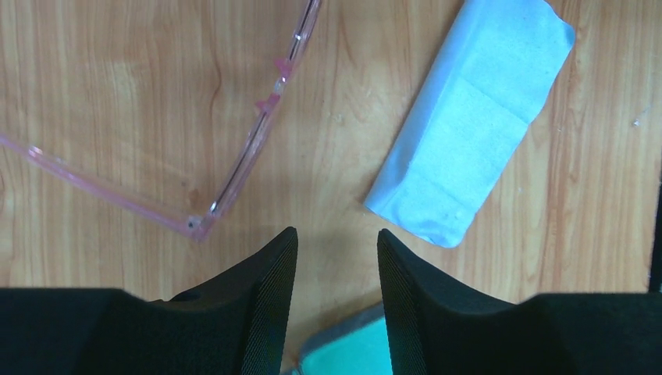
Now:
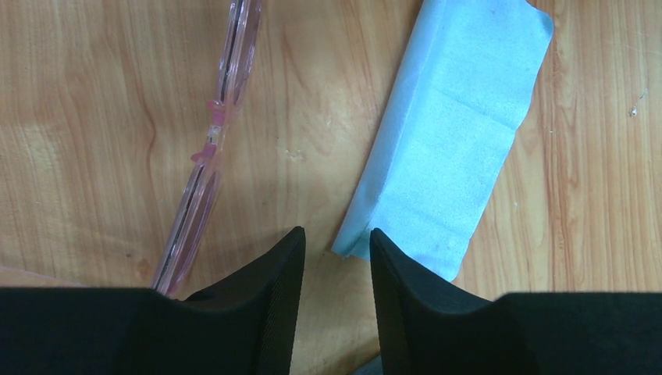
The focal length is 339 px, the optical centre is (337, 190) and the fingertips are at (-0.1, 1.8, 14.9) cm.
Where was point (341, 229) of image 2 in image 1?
[372, 187]
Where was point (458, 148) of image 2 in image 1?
[476, 133]
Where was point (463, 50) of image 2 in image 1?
[492, 48]
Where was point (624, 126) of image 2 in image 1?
[625, 134]
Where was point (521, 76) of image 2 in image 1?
[541, 78]
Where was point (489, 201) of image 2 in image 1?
[497, 183]
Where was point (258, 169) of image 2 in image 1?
[302, 125]
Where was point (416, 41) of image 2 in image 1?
[454, 35]
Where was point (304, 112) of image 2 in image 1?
[348, 81]
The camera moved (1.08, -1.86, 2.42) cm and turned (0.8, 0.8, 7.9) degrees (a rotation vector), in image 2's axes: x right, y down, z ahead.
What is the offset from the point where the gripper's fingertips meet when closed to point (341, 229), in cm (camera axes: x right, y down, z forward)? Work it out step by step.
In image 1: (372, 187)
Lens distortion: small
With the camera's turn undone = (372, 187) rotated by (-0.8, -0.8, -7.9) degrees = (367, 187)
Parallax in y = 187 - 229 = -42 px
Pixels from centre = 187 - 190 = -3 px
Depth = (focal length * move down - pixels from centre * move ahead) / parallax = (339 * (-1.86) - (-3) * 2.42) / (-42) = (-630.54 - (-7.26)) / (-42) = -623.28 / (-42) = 14.8 cm
Right of the camera = (x - centre x) * depth / focal length = (341 - 337) * 14.8 / 339 = 0.2 cm
Down from the camera = (y - centre y) * depth / focal length = (229 - 190) * 14.8 / 339 = 1.7 cm
From the fingertips = (right, down, depth) - fingertips = (0.2, 1.7, 14.8) - (-0.1, 1.8, 14.9) = (0.3, -0.1, -0.1) cm
If I closed now, would that point be between the fingertips? yes
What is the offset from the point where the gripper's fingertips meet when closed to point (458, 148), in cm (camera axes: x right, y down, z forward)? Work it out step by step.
In image 1: (476, 133)
Lens distortion: small
With the camera's turn undone = (476, 133) rotated by (-0.8, -0.8, -7.9) degrees = (461, 120)
Parallax in y = 120 - 148 = -28 px
Pixels from centre = 120 - 190 = -70 px
Depth = (focal length * move down - pixels from centre * move ahead) / parallax = (339 * (-1.86) - (-70) * 2.42) / (-28) = (-630.54 - (-169.4)) / (-28) = -461.14 / (-28) = 16.5 cm
Right of the camera = (x - centre x) * depth / focal length = (458 - 337) * 16.5 / 339 = 5.9 cm
Down from the camera = (y - centre y) * depth / focal length = (148 - 190) * 16.5 / 339 = -2.0 cm
From the fingertips = (right, down, depth) - fingertips = (5.9, -2.0, 16.5) - (-0.1, 1.8, 14.9) = (6.0, -3.8, 1.6) cm
If I closed now, would that point be between the fingertips? no
